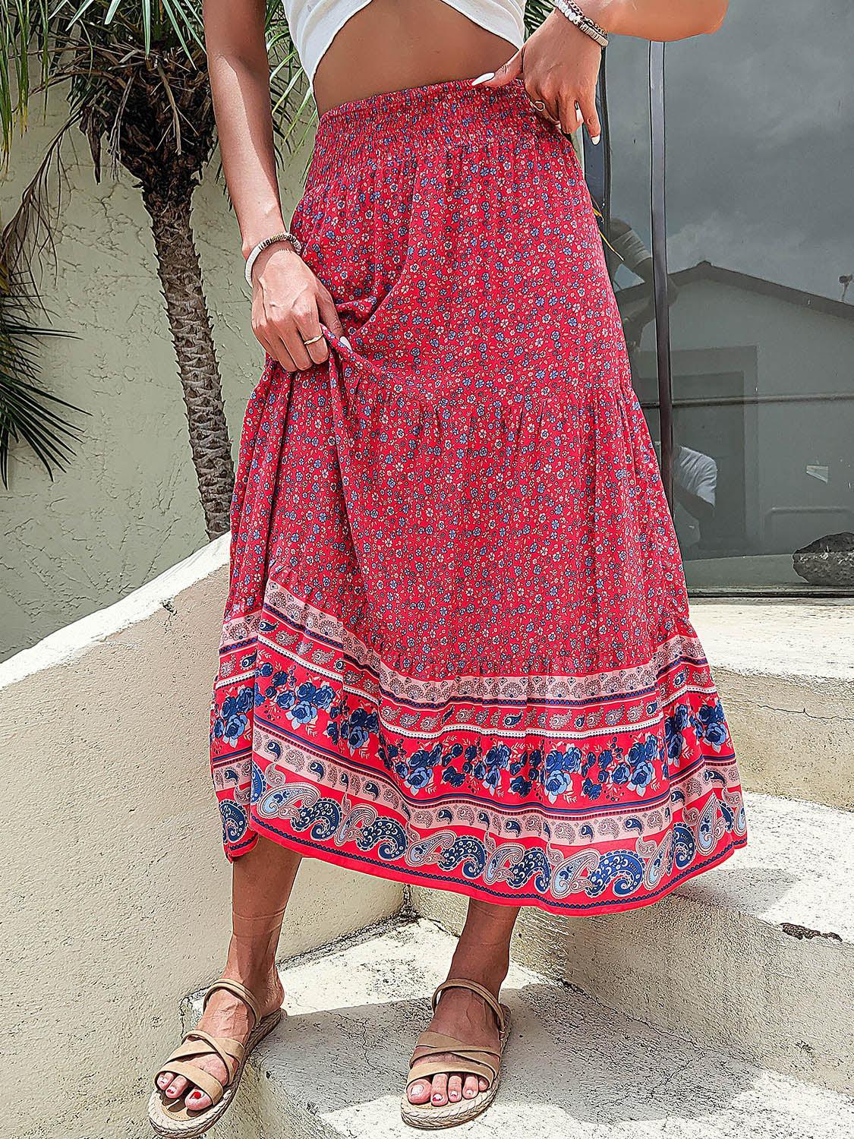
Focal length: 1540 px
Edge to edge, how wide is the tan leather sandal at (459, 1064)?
9 cm
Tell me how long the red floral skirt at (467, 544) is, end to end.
84 cm
